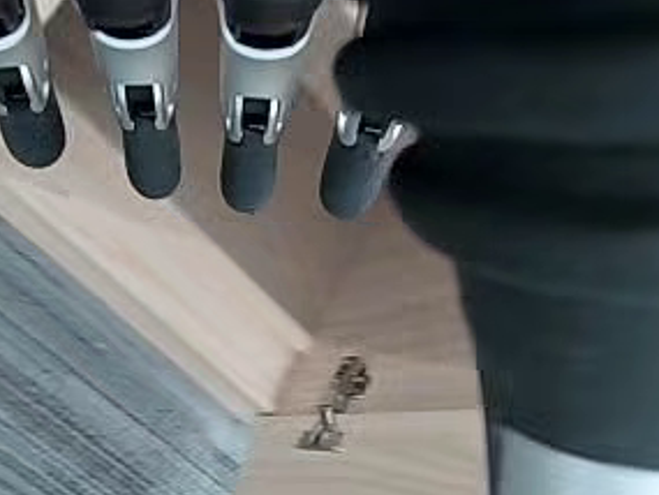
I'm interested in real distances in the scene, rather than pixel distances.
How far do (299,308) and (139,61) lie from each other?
1.982 ft

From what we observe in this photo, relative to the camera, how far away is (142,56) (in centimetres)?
14.6

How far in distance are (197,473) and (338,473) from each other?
171 millimetres

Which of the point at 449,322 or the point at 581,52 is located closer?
the point at 581,52

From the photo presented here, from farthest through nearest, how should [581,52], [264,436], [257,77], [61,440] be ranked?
[264,436], [61,440], [257,77], [581,52]

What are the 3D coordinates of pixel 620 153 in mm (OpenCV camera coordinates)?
(21, -6, 59)

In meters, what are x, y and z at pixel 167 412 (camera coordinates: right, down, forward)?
(-0.161, 0.164, 0.701)

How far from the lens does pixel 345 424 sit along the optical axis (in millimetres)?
649

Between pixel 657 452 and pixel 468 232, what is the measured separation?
2.7 cm

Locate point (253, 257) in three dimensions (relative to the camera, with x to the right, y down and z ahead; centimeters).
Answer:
(-7.5, 0.9, 71.3)

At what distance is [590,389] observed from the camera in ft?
0.228

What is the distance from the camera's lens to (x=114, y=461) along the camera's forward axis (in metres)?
0.649

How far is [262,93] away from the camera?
0.506 feet

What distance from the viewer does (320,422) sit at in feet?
2.211

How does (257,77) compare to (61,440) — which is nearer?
(257,77)

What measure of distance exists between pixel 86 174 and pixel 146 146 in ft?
1.530

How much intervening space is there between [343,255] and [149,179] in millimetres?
605

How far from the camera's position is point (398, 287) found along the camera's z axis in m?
0.706

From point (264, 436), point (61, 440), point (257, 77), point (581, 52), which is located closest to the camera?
point (581, 52)

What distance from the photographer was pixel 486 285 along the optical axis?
0.237ft

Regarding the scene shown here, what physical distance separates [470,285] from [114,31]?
92 mm

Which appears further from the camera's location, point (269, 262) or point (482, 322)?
point (269, 262)

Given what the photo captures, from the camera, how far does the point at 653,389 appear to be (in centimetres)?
6.7
